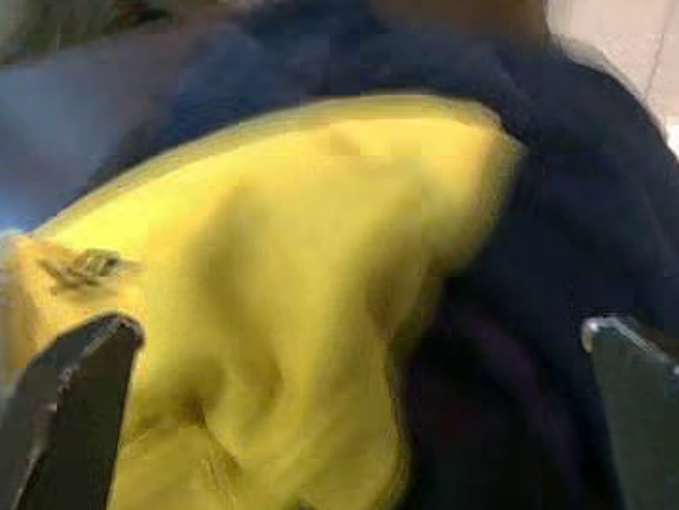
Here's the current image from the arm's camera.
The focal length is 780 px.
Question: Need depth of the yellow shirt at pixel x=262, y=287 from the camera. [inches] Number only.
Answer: 7.9

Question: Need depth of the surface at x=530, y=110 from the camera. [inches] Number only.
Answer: 10.4

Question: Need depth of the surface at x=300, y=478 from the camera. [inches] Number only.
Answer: 7.5

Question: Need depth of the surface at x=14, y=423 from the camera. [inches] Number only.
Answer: 3.1

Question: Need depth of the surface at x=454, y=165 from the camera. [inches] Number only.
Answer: 8.2

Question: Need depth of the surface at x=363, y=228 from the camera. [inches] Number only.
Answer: 7.9

